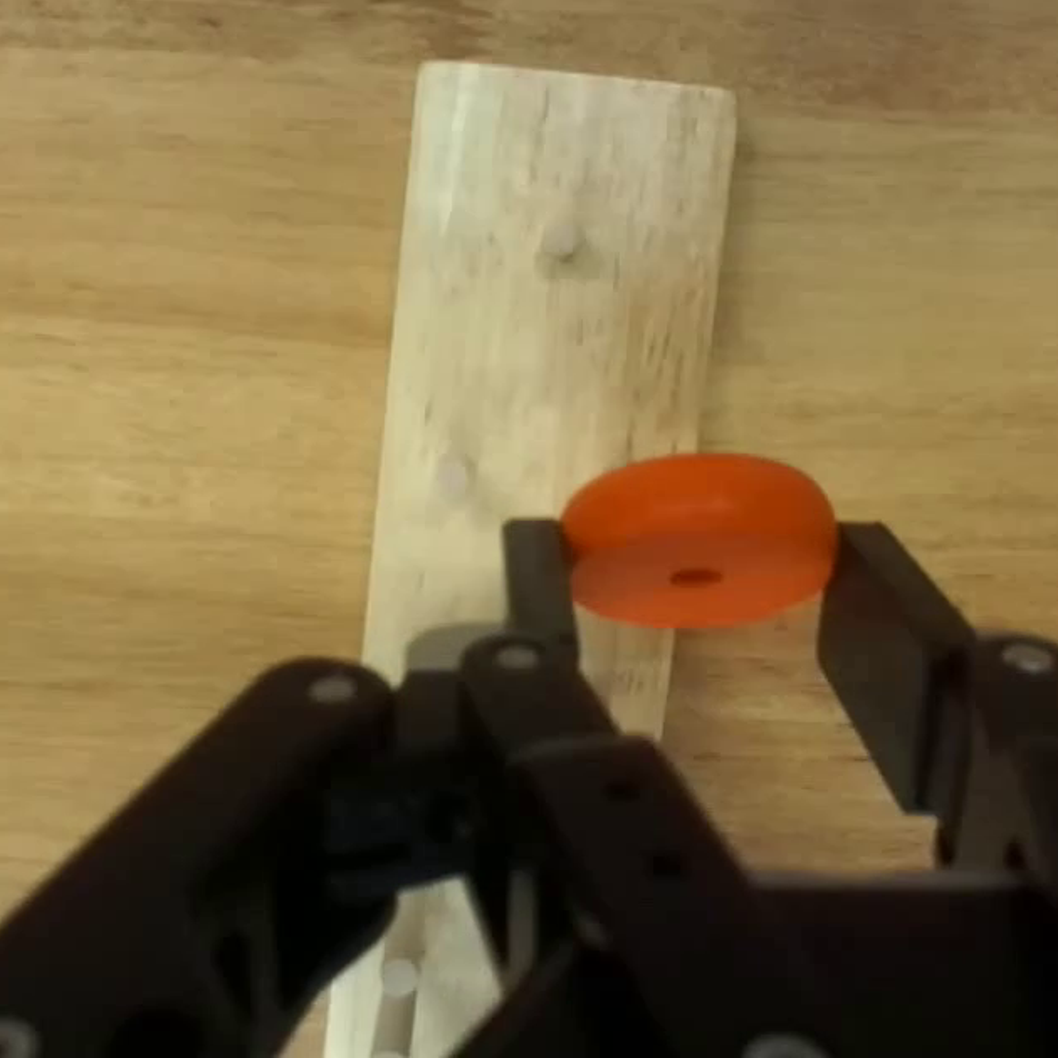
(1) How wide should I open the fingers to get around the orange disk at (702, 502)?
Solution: around 3.6 cm
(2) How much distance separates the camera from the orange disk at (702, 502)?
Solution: around 15.5 cm
